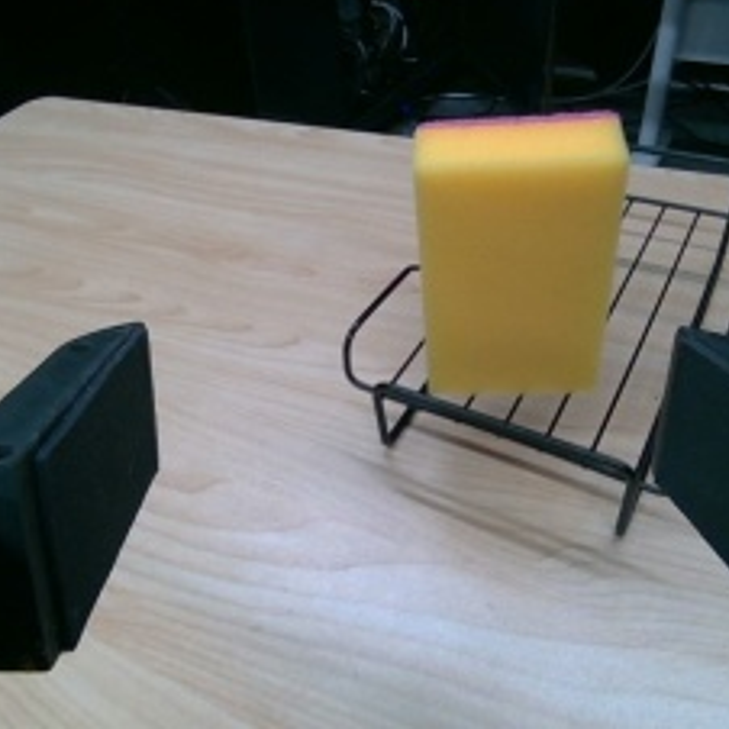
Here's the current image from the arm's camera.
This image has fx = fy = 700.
Q: I'm wondering whether the yellow sponge at (520,179) is less wide than 30 mm.
A: No
